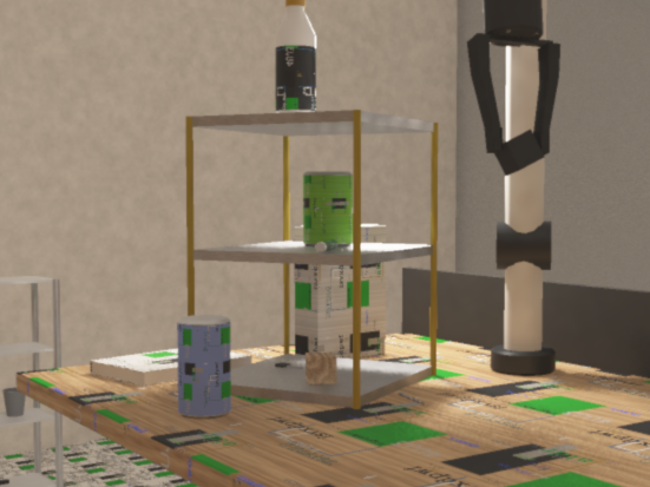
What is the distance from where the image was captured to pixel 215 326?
124.1 cm

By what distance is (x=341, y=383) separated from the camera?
139.8 centimetres

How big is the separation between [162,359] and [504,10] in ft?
2.559

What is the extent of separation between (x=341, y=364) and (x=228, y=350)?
12.96 inches

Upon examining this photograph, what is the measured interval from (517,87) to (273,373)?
21.87 inches

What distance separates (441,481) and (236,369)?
1.945ft

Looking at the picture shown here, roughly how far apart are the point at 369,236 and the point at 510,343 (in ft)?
1.007

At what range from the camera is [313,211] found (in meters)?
1.479

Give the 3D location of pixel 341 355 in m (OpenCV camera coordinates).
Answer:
(0.027, 0.186, 1.674)

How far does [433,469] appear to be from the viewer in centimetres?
101.5

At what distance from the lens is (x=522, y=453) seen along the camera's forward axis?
1077 mm

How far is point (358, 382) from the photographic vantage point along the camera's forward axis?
4.261ft

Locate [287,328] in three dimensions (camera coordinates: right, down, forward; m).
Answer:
(-0.062, 0.139, 1.653)

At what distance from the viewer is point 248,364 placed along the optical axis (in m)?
1.552

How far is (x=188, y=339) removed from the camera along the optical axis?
1.241 metres

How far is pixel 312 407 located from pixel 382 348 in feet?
1.442

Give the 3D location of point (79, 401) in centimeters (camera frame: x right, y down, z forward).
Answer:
(-32.7, 21.1, 135.5)

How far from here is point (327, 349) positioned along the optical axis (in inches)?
65.07
